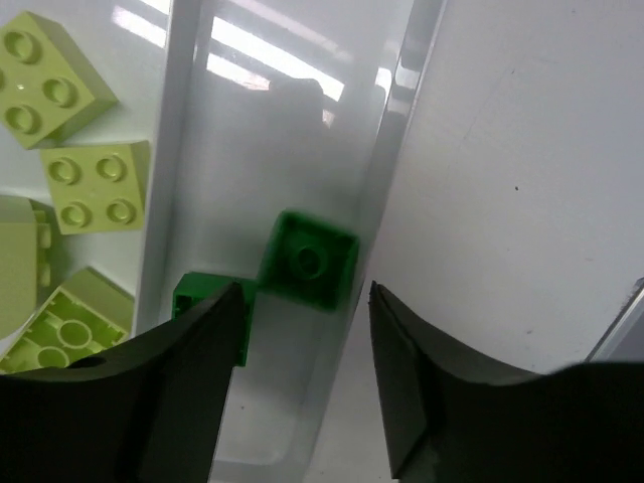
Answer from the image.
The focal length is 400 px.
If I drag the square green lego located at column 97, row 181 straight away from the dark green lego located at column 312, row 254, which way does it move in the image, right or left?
Left.
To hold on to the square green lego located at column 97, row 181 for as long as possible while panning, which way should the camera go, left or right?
Left.
